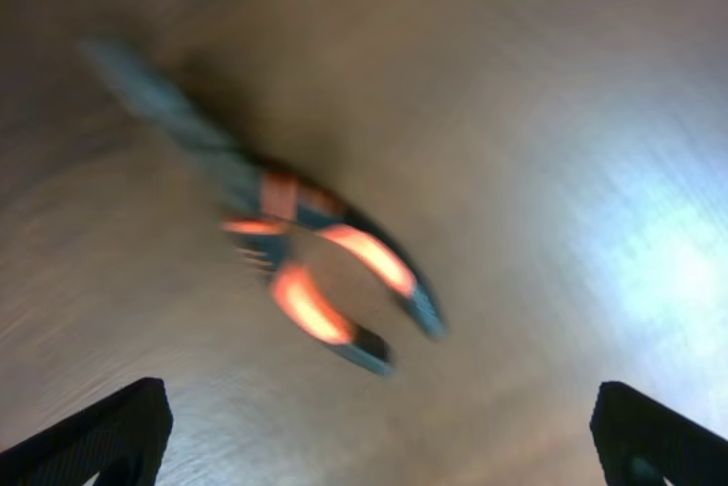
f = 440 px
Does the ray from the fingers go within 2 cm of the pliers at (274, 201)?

nope

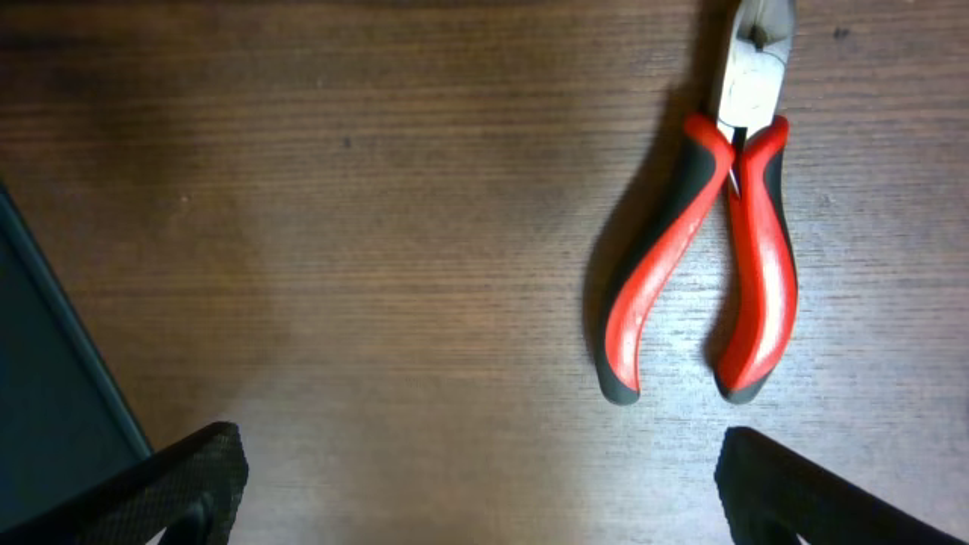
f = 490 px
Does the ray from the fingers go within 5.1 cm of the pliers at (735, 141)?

nope

